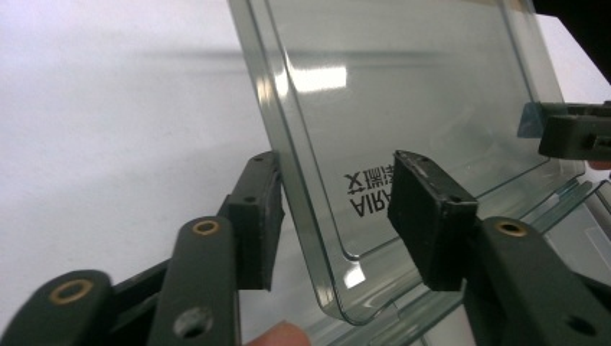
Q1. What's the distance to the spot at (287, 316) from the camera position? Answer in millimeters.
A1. Approximately 112 mm

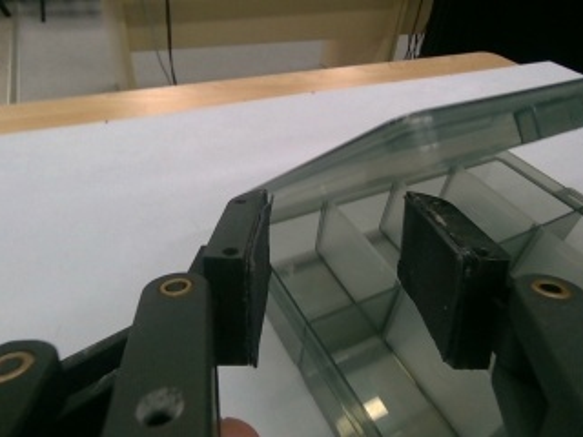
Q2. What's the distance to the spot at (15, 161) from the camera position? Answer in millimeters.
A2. Approximately 277 mm

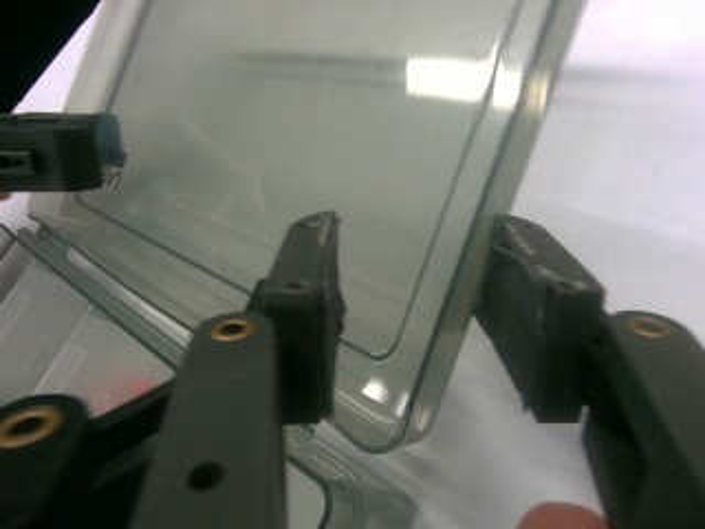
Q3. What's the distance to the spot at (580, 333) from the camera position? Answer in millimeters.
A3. Approximately 70 mm

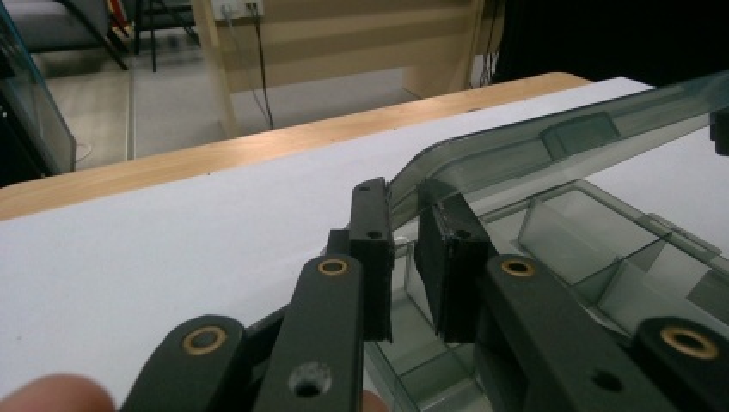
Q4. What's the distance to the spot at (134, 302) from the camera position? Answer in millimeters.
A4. Approximately 228 mm

